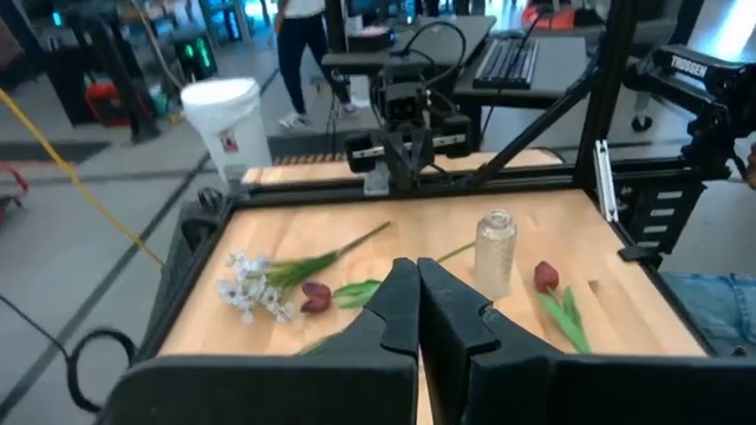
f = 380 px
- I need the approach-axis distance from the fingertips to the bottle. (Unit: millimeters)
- 375 millimeters along the approach axis.
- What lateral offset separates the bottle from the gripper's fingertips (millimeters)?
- About 143 millimeters right.
